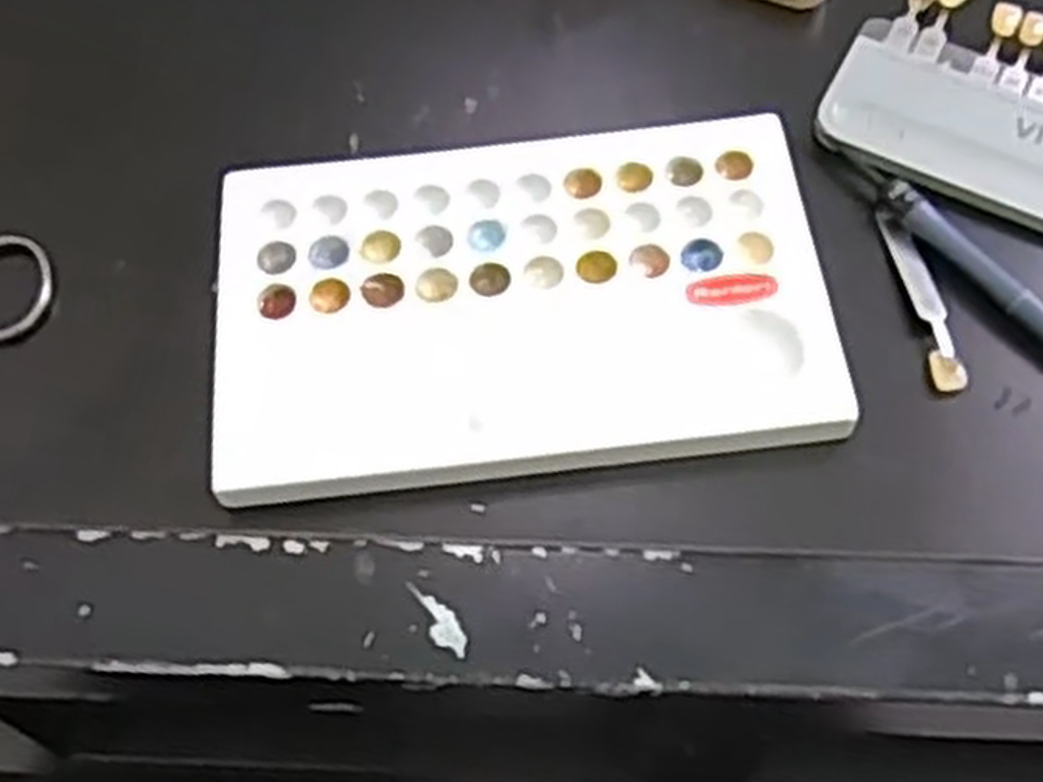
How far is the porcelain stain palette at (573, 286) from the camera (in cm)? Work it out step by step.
Endpoints: (214, 351), (826, 282)
Real size ≈ 15.8 cm
Size in the image = √((826 - 214)² + (351 - 282)²) = 616 px
Focal length ≈ 1250 px
Distance = focal length × real size / size in the image = 1250 × 15.8 / 616 = 32.1 cm
